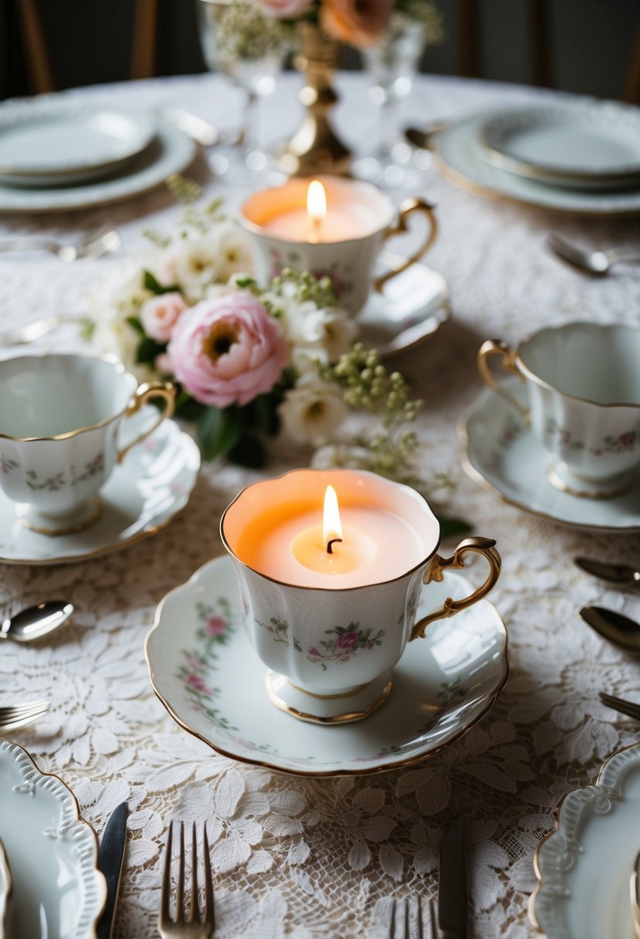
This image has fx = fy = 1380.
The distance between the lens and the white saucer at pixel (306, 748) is 0.554 m.
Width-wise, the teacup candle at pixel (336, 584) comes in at 0.102 m.
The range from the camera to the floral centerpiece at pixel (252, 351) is 0.680 m.
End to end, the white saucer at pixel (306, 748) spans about 0.144 m.
